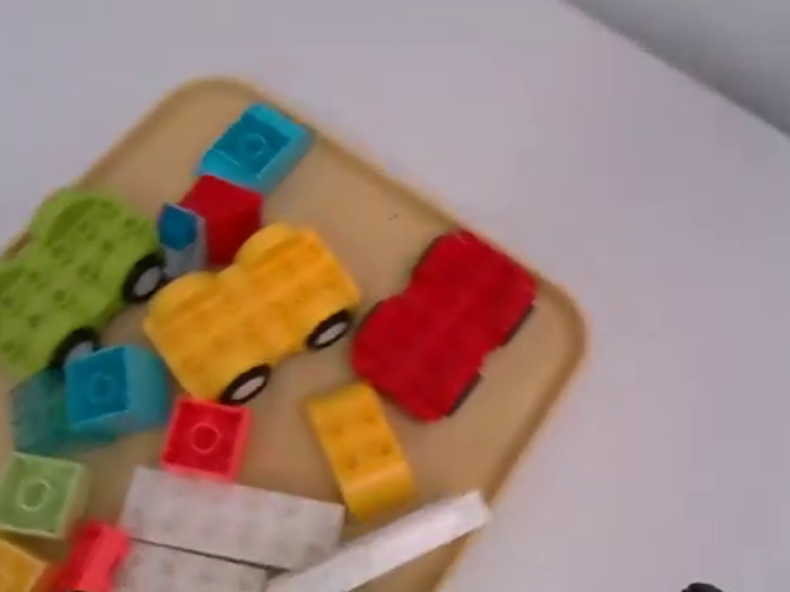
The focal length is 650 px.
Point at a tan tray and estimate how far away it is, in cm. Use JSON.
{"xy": [532, 382], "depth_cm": 33.2}
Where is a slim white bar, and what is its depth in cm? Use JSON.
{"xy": [389, 555], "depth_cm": 26.2}
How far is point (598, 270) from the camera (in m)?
0.364
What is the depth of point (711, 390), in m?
0.348
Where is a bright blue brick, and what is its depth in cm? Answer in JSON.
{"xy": [252, 148], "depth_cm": 33.6}
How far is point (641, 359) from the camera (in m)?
0.350
